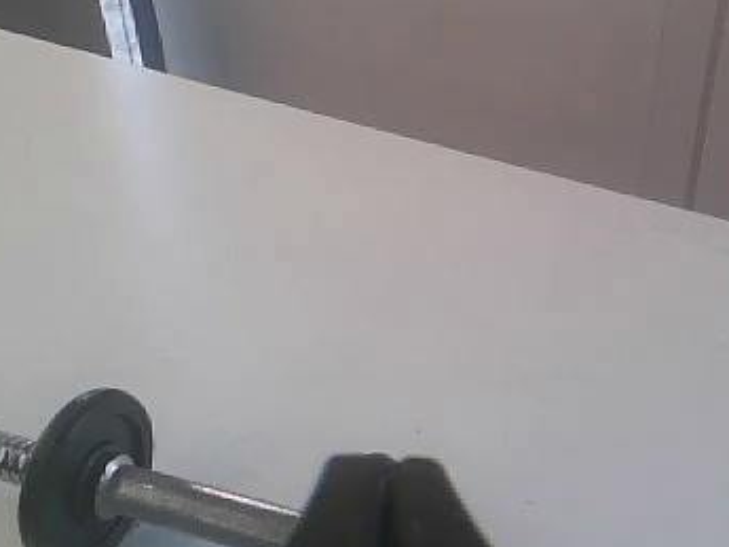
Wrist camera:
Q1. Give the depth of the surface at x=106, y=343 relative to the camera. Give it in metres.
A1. 0.672 metres

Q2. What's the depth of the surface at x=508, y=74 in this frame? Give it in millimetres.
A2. 1296 millimetres

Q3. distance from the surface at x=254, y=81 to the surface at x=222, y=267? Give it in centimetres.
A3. 92.7 centimetres

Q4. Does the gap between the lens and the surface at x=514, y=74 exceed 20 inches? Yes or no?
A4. yes

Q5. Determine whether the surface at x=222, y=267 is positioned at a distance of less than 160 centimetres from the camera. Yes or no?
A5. yes

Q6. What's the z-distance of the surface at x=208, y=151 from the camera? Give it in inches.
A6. 33.2 inches

